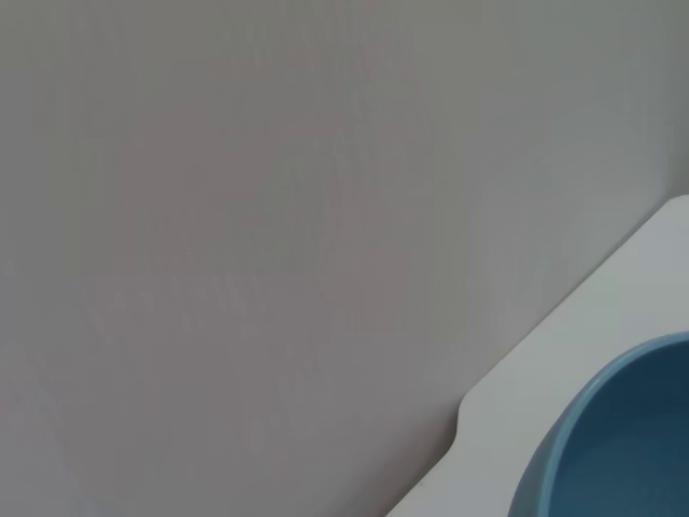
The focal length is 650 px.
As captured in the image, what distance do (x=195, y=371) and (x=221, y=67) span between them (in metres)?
0.147

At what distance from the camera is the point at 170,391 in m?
0.319

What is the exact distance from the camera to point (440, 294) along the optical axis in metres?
0.456

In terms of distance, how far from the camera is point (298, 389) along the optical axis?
1.236ft

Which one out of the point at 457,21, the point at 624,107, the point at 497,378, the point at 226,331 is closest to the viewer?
the point at 226,331

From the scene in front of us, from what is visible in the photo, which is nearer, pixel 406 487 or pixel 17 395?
pixel 17 395

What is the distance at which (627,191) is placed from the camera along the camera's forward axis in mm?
632

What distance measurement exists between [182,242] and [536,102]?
0.311 m

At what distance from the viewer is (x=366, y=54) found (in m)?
0.369

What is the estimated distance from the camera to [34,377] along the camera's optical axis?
27.3 cm

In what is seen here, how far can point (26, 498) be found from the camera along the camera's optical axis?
0.279 meters

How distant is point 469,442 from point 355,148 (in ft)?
0.717

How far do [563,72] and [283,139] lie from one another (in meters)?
0.282

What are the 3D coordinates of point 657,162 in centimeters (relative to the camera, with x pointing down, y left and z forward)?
(-10.0, -32.3, 66.9)

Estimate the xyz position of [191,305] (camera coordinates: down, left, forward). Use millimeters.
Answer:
(21, 71, 318)

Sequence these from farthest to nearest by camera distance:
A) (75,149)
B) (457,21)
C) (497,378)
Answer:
(497,378)
(457,21)
(75,149)

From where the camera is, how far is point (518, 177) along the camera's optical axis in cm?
49.8

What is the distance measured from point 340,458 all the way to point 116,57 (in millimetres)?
266

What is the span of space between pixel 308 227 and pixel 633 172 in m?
0.411

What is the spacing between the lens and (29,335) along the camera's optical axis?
0.269 meters

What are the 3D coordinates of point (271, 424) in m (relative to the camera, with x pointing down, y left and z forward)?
(0.091, 0.037, 0.367)

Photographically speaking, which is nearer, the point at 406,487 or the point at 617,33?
the point at 406,487

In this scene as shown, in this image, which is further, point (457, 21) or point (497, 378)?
point (497, 378)
